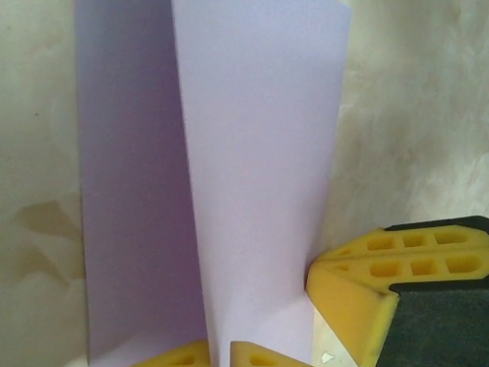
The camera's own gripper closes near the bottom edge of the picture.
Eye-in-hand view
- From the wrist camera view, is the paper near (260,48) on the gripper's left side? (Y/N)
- N
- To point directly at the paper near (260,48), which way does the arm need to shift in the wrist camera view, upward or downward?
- Up
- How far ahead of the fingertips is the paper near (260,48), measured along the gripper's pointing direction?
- Approx. 59 mm
